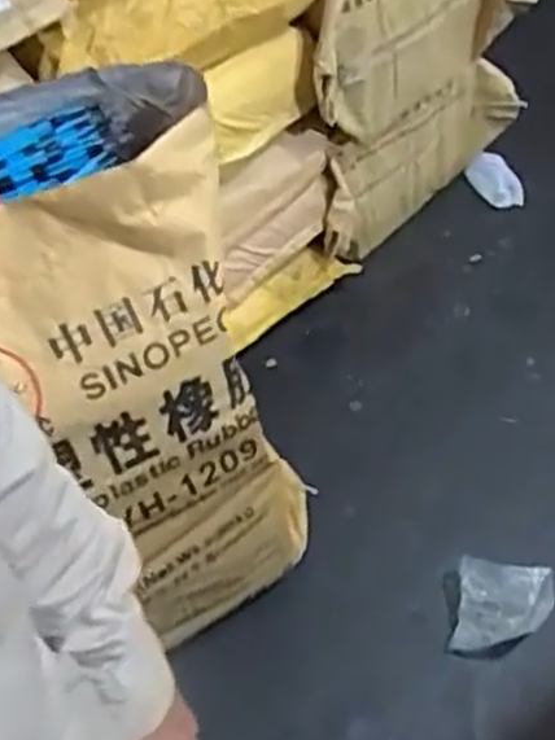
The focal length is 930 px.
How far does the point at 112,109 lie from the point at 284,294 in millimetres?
650

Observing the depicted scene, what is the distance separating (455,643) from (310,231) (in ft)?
2.32

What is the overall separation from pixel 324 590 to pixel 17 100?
766 millimetres

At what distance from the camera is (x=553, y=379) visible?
1548 mm

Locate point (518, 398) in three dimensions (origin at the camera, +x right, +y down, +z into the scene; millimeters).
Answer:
(406, 48, 1533)

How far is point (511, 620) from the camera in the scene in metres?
1.27

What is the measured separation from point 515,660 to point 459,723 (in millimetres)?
121

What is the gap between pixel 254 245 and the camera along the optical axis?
1.51 meters

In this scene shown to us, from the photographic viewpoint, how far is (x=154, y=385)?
962 mm

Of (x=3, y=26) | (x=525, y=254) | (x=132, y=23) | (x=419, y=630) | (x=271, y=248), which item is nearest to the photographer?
(x=3, y=26)

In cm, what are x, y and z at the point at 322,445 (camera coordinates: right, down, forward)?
(7.5, 12.3, 151.7)

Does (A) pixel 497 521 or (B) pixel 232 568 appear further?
(A) pixel 497 521

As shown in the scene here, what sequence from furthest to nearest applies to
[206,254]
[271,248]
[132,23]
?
[271,248]
[132,23]
[206,254]

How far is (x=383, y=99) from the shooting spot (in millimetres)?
1486

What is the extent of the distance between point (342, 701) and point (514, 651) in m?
0.25

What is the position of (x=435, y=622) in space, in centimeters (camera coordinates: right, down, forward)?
(22.3, 35.8, 129.3)

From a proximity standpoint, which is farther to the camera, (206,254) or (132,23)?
(132,23)

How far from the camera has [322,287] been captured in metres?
1.66

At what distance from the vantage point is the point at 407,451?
150.4 centimetres

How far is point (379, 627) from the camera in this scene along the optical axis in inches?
51.00

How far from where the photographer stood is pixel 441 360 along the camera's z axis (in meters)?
1.59

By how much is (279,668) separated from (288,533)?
18.2 cm

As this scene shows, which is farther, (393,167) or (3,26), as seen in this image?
(393,167)
